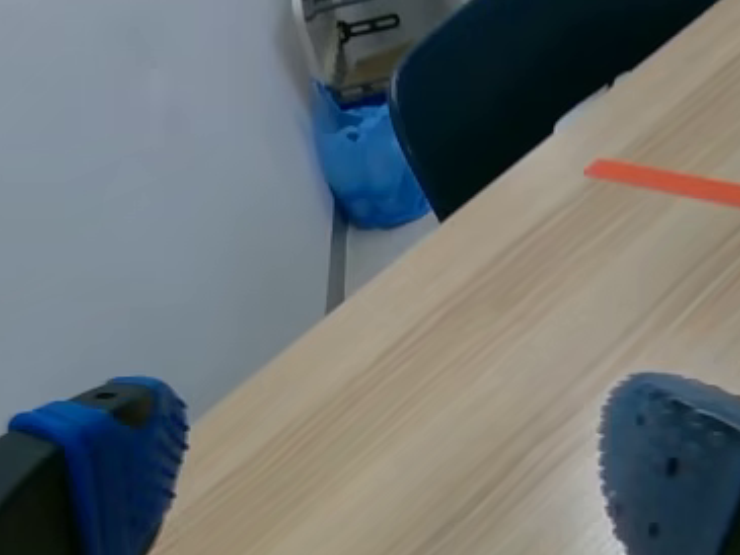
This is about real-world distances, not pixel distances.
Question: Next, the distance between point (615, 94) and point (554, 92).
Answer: Looks like 10.0 cm.

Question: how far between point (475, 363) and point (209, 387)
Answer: ~73.7 cm

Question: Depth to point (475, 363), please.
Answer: I'd say 46.8 cm.

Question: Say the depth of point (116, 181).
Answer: Roughly 109.1 cm.

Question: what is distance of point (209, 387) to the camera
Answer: I'd say 113.6 cm.

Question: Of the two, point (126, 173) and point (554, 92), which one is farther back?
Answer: Point (126, 173) is more distant.

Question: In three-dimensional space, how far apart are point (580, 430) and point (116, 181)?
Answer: Roughly 85.2 cm.

